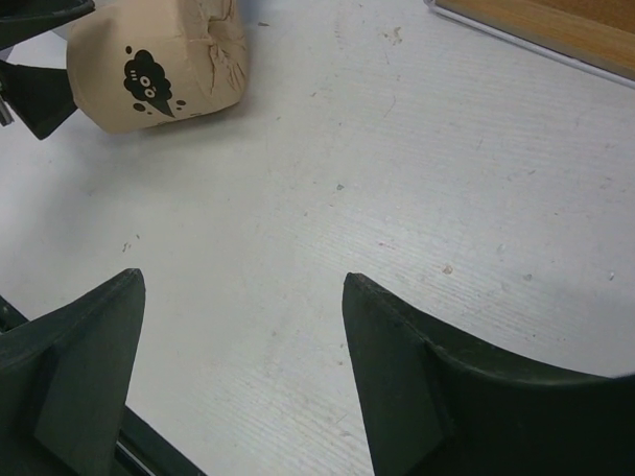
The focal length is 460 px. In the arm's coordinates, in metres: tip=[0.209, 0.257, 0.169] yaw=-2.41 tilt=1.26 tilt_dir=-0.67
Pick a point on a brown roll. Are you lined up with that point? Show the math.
Brown roll: pixel (158, 57)
Where the gripper would land if it went straight down: (369, 332)
Gap right in the picture: about -0.113 m
Gap up in the picture: about 0.191 m
Picture right, in the arm's axes = (cos(yaw), sin(yaw)) = (cos(-2.41), sin(-2.41)) = (-0.744, -0.668)
Picture up, in the arm's axes = (-sin(yaw), cos(yaw)) = (0.668, -0.744)
Move = gap right * picture right + gap up * picture up = -0.113 * (-0.744, -0.668) + 0.191 * (0.668, -0.744) = (0.212, -0.067) m
New position = tip + move = (0.209, 0.257) + (0.212, -0.067) = (0.421, 0.190) m
Distance to move = sqrt(0.212^2 + (-0.067)^2) = 0.222 m
Lined up (within 0.02 m)? 0.222 >= 0.02, so no
